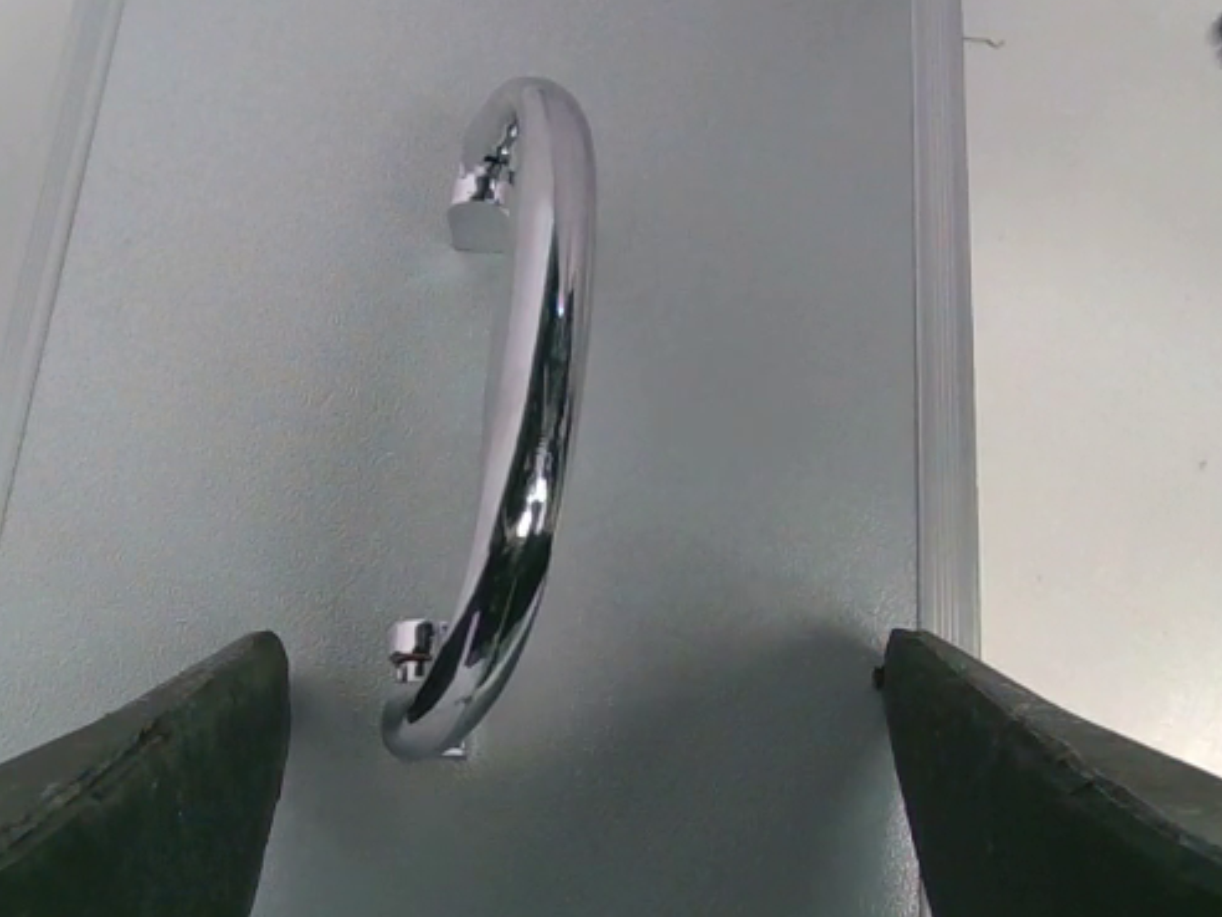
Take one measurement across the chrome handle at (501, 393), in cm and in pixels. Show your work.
Physical span ~ 8.7 cm
Edge pixels: (453, 756), (544, 81)
Span in pixels = sqrt((544 - 453)**2 + (756 - 81)**2) = 681 px
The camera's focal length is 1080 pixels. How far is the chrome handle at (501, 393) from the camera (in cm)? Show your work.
Distance = focal length * physical span / span in pixels = 1080 * 8.7 / 681 = 13.8 cm
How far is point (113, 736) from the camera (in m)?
0.10
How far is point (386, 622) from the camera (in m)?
0.15
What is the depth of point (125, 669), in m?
0.15
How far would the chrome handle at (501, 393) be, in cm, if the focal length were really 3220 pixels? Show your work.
Distance = focal length * physical span / span in pixels = 3220 * 8.7 / 681 = 41.1 cm
